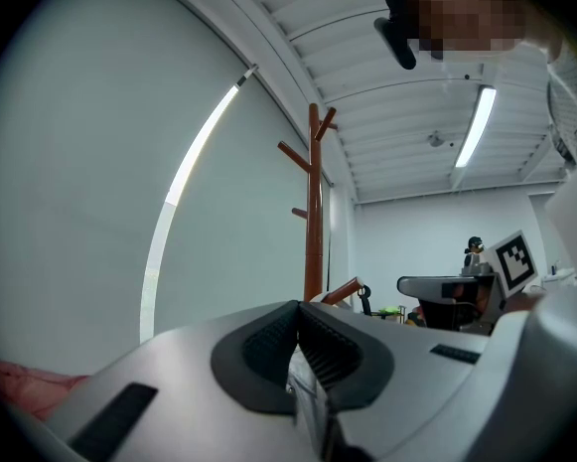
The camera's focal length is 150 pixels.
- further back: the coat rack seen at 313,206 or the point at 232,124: the point at 232,124
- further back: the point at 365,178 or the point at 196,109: the point at 365,178
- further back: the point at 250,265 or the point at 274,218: the point at 274,218
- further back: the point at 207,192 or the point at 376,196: the point at 376,196
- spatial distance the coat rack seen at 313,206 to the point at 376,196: 116 in
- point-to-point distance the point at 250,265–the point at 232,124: 29 in
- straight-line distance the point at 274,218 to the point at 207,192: 18 in
